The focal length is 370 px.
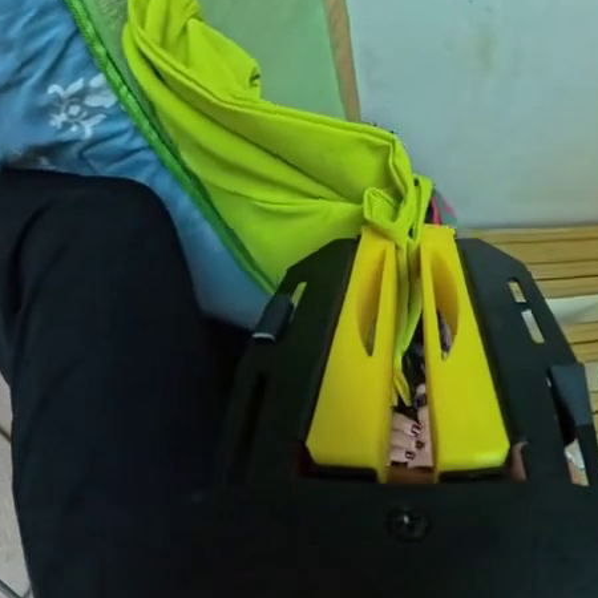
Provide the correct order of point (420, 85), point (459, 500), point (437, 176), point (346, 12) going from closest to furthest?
point (459, 500), point (346, 12), point (420, 85), point (437, 176)

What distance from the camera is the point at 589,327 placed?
168.3 cm

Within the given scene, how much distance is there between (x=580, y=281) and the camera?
69.30 inches

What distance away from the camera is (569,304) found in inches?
69.13

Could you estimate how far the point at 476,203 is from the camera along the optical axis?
1.93m

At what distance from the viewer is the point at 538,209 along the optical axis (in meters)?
1.87

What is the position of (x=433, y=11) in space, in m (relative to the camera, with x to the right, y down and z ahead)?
(0.427, -1.039, 1.020)

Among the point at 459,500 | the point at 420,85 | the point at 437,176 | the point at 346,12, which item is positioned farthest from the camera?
the point at 437,176

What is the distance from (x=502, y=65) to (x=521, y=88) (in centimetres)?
15.4

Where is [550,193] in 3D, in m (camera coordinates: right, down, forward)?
(1.423, -0.587, 1.726)

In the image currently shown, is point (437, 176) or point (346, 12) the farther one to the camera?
point (437, 176)

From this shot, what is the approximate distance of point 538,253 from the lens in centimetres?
189.2

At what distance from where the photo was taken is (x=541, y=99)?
3.990 feet

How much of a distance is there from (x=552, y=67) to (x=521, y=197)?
0.88 m

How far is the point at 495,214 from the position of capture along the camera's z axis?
6.496 feet

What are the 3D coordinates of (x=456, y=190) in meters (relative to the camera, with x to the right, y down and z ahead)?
(0.853, -0.592, 1.853)

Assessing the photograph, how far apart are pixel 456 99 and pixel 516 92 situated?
10.71 inches

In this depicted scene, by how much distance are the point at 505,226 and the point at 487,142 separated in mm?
757

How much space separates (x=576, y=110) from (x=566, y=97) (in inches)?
3.94

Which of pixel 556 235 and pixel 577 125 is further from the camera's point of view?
pixel 556 235

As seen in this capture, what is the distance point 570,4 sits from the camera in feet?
2.64

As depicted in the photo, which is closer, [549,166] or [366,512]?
[366,512]

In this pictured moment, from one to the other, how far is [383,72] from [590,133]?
1087 mm
